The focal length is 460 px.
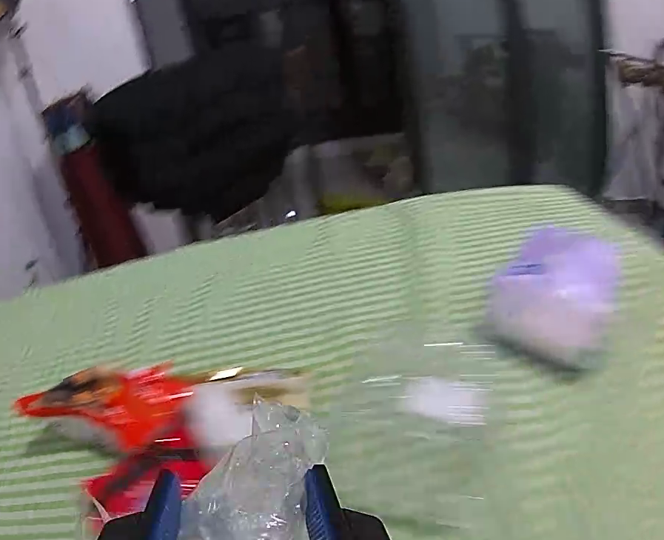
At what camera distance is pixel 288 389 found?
1.108 ft

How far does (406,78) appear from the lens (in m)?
1.932

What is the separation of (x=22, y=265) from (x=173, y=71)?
981 millimetres

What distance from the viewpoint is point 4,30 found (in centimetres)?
110.6

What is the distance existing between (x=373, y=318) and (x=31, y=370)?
1.183ft

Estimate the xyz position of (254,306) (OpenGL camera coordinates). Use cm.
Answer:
(-7.8, -3.6, -45.6)

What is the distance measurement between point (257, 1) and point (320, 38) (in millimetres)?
545

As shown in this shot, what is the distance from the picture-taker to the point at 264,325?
42.5 cm

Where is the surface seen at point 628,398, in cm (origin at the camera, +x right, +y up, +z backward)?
(24.1, -8.3, -29.8)

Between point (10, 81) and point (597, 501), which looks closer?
point (597, 501)

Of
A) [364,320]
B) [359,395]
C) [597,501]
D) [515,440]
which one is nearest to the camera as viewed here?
[597,501]

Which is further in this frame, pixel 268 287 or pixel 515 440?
pixel 268 287

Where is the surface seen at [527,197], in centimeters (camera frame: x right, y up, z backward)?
(29.4, 11.8, -64.0)

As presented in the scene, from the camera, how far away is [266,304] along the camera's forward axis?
45.6cm

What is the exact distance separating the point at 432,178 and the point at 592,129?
43.17 inches

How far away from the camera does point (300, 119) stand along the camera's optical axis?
1016 mm

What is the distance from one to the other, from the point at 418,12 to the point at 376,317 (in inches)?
72.84

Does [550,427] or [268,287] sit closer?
[550,427]

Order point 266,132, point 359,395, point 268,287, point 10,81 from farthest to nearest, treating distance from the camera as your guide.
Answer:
1. point 10,81
2. point 266,132
3. point 268,287
4. point 359,395

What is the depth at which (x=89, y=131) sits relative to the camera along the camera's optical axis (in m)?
0.930

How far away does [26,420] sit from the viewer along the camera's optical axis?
13.21 inches

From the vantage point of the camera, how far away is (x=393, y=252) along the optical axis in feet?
1.712

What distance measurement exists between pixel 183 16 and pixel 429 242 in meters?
3.259
